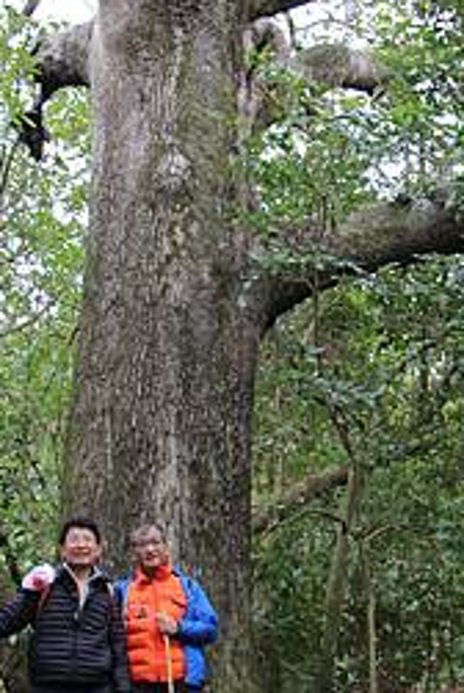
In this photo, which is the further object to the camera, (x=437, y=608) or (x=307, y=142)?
(x=437, y=608)

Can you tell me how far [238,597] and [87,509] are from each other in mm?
806

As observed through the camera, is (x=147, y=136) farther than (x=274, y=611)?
No

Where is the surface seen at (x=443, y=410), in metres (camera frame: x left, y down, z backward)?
(-1.16, 0.35, -7.10)

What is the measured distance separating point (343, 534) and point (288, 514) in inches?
39.4

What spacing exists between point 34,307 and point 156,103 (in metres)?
2.74

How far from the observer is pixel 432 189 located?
258 inches

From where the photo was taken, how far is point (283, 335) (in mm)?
7452

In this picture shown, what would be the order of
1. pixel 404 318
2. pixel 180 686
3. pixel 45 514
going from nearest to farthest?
pixel 180 686
pixel 404 318
pixel 45 514

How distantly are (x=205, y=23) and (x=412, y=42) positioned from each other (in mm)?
1191

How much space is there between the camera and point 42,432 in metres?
8.55

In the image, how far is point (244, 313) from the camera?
6.49m

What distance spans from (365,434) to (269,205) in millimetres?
1287

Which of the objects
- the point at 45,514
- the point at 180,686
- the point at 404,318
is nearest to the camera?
the point at 180,686

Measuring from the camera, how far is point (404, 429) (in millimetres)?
6881

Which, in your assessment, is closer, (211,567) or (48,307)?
(211,567)

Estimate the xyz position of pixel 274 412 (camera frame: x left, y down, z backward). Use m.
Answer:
(-0.26, 0.40, -7.97)

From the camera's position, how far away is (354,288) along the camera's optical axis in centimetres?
678

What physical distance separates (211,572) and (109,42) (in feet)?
9.96

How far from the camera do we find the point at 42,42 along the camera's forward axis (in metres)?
7.83

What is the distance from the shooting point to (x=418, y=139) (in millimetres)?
6067

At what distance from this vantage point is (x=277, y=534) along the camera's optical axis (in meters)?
7.92

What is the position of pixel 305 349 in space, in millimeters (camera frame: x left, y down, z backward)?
(-382, 12, -6747)
